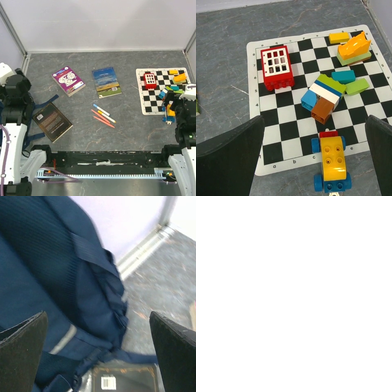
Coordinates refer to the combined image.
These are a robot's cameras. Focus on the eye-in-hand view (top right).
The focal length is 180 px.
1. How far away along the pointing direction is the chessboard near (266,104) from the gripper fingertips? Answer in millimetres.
153 mm
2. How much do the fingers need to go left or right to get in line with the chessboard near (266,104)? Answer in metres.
left 0.107 m
